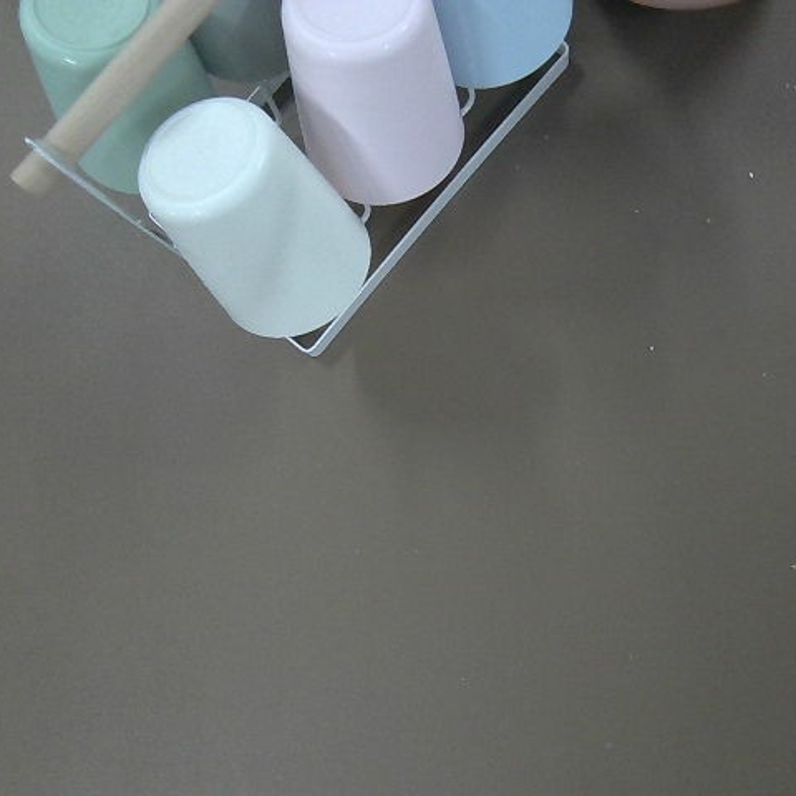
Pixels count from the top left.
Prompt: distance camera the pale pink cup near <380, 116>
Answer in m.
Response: 0.307

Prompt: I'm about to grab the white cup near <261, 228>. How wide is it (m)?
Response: 0.062

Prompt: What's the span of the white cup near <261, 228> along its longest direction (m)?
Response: 0.101

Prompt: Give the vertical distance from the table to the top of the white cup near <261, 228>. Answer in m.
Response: 0.160

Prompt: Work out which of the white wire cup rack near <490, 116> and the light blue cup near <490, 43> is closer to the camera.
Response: light blue cup

